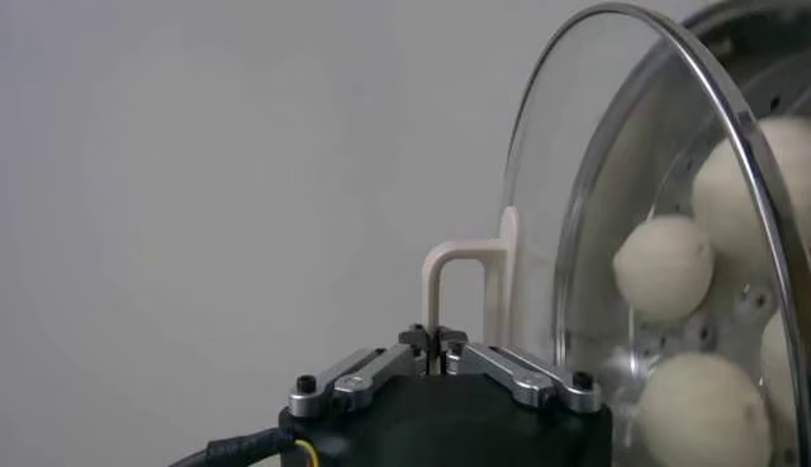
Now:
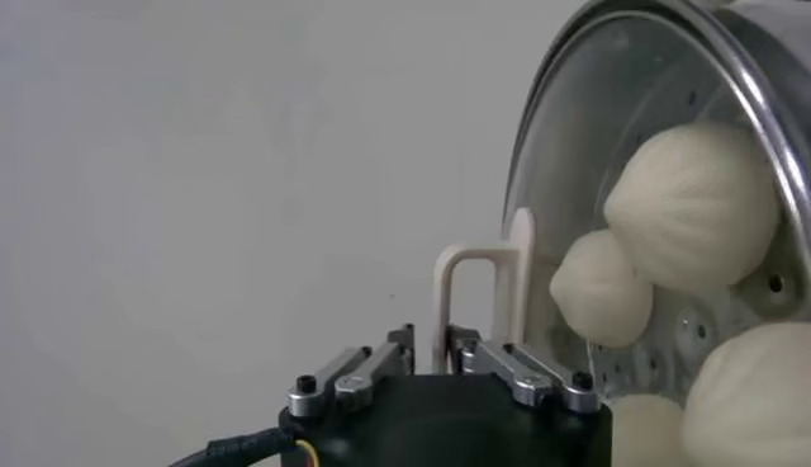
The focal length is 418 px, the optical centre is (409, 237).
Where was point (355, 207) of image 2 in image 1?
[414, 183]
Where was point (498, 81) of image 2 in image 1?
[562, 85]
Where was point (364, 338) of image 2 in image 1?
[403, 308]
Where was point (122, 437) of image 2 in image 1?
[158, 373]
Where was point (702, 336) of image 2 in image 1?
[761, 304]
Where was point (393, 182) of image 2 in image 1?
[452, 164]
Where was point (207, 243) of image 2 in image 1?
[269, 198]
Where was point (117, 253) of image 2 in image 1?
[182, 197]
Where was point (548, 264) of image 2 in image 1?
[609, 245]
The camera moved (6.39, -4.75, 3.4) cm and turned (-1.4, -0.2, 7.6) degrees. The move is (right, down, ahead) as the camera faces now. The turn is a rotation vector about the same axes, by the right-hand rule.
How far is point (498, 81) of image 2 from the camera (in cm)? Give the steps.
In image 1: (562, 85)
Lens distortion: small
With the camera's turn undone = (562, 85) rotated by (1.4, 0.2, -7.6) degrees = (543, 54)
Shift in x = 543 - 498 = 45 px
Pixels from centre = 543 - 409 = 134 px
Depth = (focal length · move right - pixels from centre · move ahead) / shift = (418 · 6.39 - 134 · 3.4) / 45 = (2671.02 - 455.6) / 45 = 2215.42 / 45 = 49.2 cm
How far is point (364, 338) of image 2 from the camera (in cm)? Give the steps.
In image 1: (403, 308)
Lens distortion: small
With the camera's turn undone = (403, 308) rotated by (1.4, 0.2, -7.6) degrees = (413, 298)
Shift in x = 413 - 364 = 49 px
Pixels from centre = 413 - 409 = 4 px
Depth = (focal length · move right - pixels from centre · move ahead) / shift = (418 · 6.39 - 4 · 3.4) / 49 = (2671.02 - 13.6) / 49 = 2657.42 / 49 = 54.2 cm
